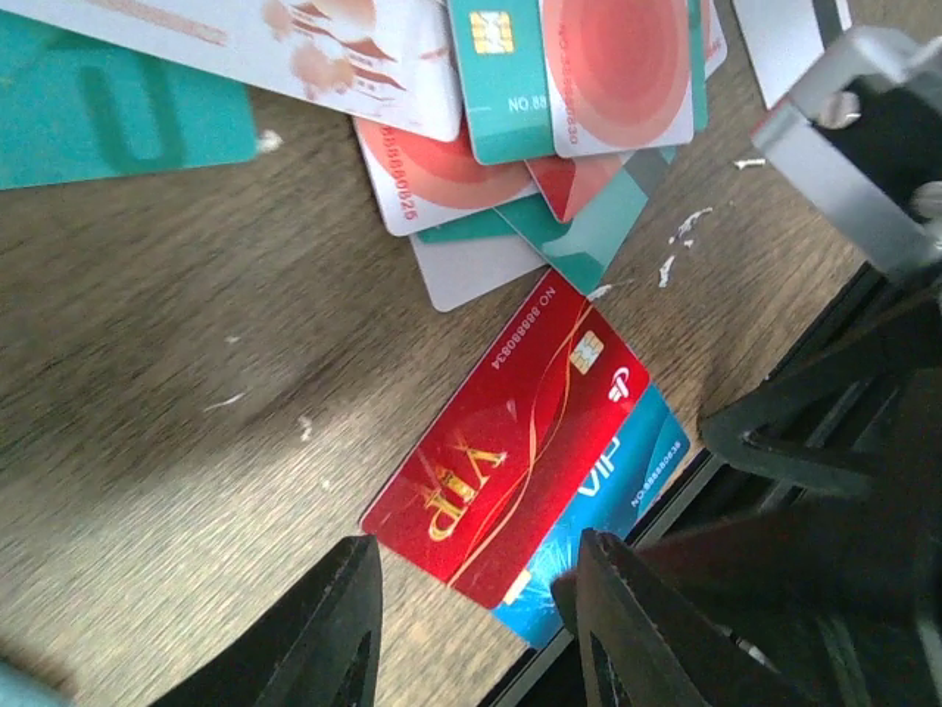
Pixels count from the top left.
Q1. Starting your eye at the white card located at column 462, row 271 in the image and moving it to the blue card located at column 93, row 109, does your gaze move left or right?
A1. left

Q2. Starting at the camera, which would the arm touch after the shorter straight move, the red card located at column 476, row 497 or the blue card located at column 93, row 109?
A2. the blue card

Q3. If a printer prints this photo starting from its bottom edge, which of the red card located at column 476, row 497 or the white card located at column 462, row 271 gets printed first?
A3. the red card

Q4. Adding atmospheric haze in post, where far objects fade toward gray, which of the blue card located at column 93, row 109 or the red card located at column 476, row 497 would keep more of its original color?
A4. the blue card

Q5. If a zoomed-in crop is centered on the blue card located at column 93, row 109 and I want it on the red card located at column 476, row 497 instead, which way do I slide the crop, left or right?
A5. right

